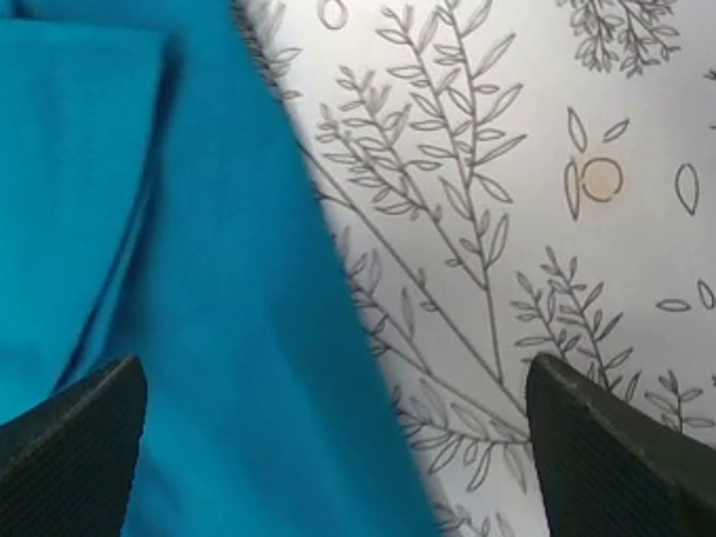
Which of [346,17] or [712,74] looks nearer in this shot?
[712,74]

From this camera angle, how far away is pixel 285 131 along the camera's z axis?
0.556 feet

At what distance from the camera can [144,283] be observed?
0.19 m

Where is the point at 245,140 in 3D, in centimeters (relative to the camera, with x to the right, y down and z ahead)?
(-2.3, -2.6, 17.0)

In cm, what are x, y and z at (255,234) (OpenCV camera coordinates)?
(-2.1, -0.7, 17.2)

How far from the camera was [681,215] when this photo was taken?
0.14 m

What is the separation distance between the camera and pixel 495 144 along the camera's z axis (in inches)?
5.95

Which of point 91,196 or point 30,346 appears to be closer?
point 91,196

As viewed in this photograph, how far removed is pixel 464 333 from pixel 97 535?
76 mm

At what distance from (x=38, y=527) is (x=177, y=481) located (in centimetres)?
10.2

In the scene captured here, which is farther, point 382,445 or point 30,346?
point 30,346

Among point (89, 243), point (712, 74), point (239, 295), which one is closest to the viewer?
point (712, 74)

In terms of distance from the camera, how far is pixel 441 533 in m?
0.17

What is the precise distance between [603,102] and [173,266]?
99 mm

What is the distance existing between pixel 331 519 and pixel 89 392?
7.4 cm

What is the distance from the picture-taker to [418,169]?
6.28 inches

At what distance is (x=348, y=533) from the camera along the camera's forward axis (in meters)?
0.17

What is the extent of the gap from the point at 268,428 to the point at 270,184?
0.05m

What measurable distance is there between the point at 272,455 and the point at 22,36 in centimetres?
11.7

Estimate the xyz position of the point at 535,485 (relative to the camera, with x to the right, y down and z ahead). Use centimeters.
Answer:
(3.4, 4.1, 15.7)

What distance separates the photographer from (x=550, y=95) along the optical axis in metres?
0.14

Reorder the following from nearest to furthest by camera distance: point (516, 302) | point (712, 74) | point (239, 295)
point (712, 74) → point (516, 302) → point (239, 295)

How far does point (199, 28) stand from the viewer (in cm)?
17.1
